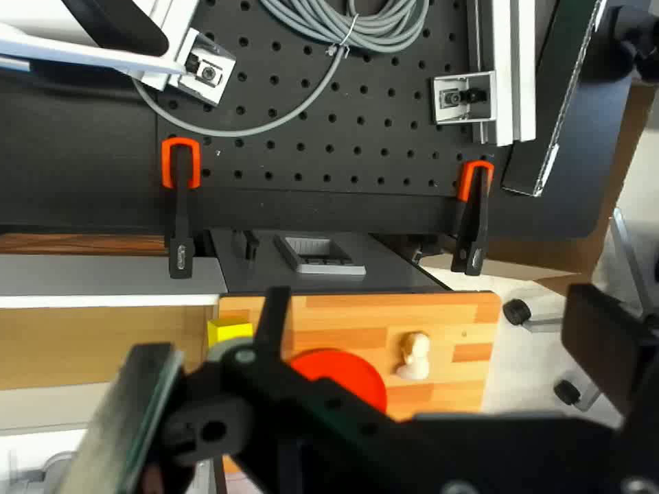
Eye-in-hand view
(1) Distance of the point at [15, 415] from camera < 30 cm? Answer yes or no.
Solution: No
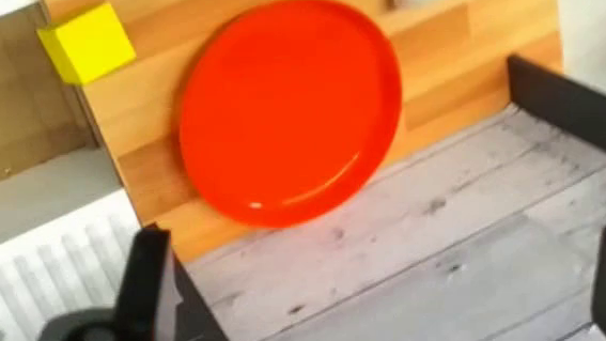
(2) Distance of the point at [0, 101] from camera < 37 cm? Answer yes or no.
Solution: No
